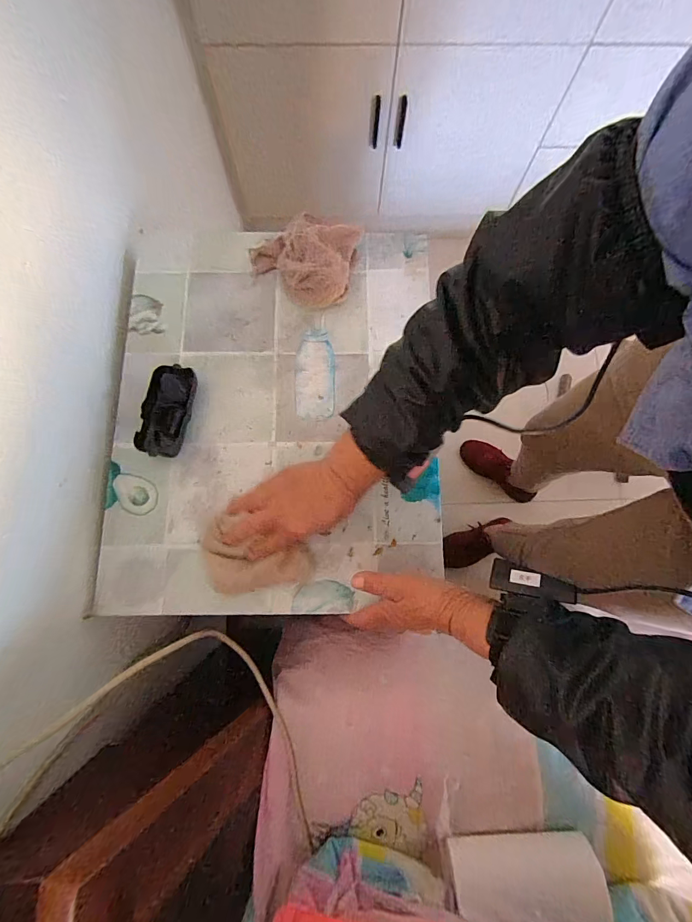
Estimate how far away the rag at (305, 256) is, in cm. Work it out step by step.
Edge pixels: (250, 250), (350, 275)
Physical span ~ 13.5 cm
Span in pixels = sqrt((350 - 250)**2 + (275 - 250)**2) = 103 px
Focal length ~ 390 px
Depth = focal length * physical span / span in pixels = 390 * 13.5 / 103 = 51.1 cm
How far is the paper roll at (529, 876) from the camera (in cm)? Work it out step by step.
Edge pixels: (451, 876), (605, 876)
Physical span ~ 16.7 cm
Span in pixels = 605 - 451 = 154 px
Depth = focal length * physical span / span in pixels = 390 * 16.7 / 154 = 42.3 cm
